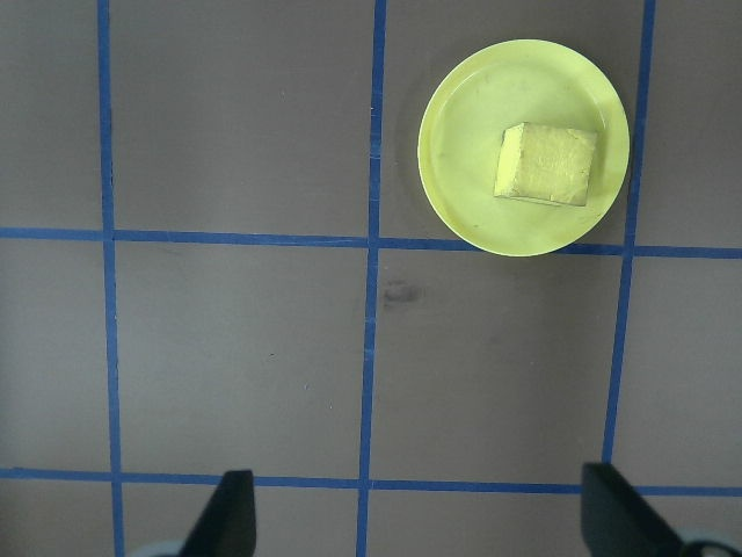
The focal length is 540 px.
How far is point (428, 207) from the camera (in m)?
0.493
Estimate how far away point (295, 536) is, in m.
0.540
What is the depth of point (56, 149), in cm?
48.4
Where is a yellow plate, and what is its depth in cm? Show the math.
Pixel: (516, 81)
Edges: (475, 244), (572, 49)
Span in the image = sqrt((572 - 475)**2 + (244 - 49)**2) = 218 px
Physical span ~ 18.4 cm
Distance from the camera = focal length * physical span / span in the image = 540 * 18.4 / 218 = 45.6 cm
